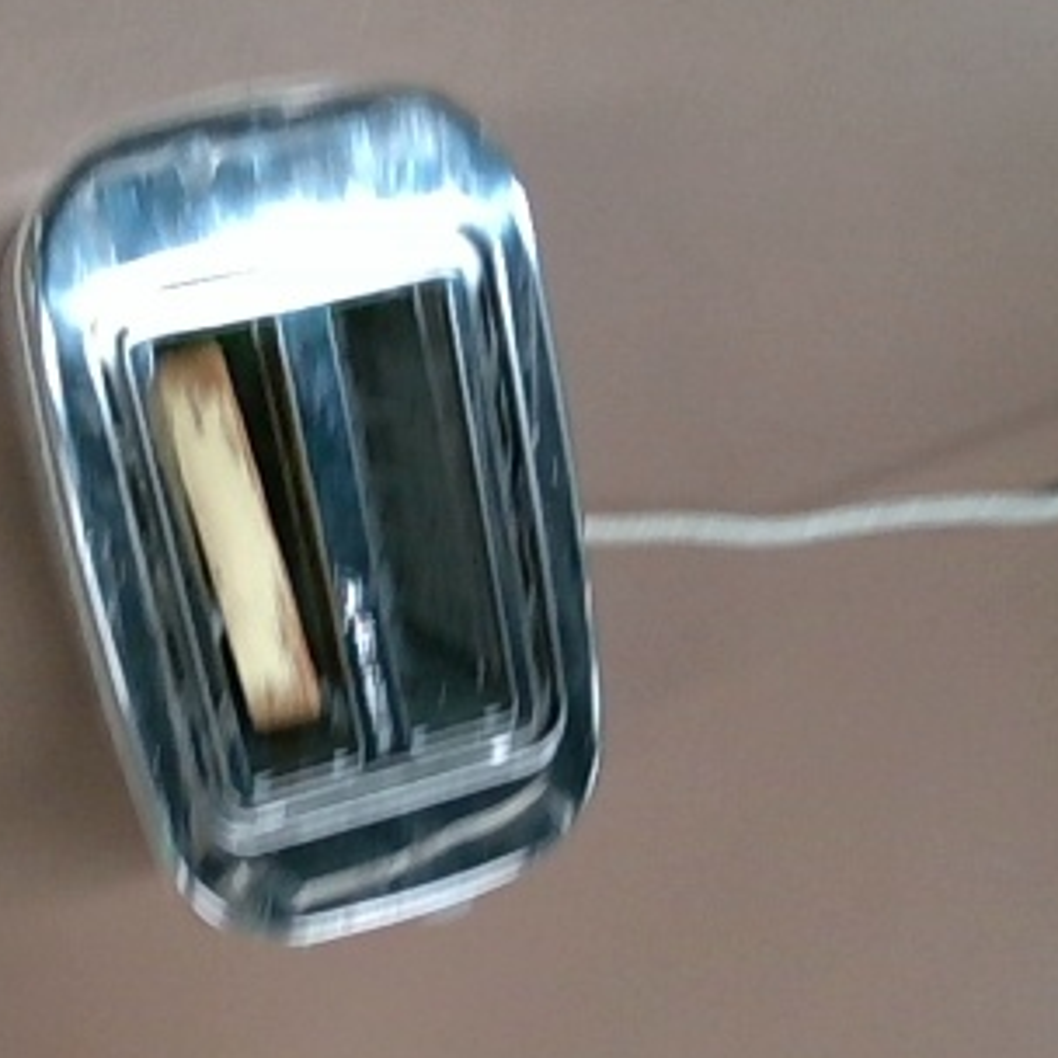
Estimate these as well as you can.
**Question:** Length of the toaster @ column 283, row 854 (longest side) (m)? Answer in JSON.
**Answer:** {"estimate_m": 0.249}

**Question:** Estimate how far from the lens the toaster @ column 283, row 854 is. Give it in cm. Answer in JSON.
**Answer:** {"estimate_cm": 41.8}

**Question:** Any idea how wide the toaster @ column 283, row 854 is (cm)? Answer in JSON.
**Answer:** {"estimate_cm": 15.6}

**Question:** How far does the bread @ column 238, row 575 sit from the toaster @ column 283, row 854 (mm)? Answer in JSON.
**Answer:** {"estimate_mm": 89}

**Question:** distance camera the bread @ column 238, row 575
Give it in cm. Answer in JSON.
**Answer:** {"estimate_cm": 39.4}

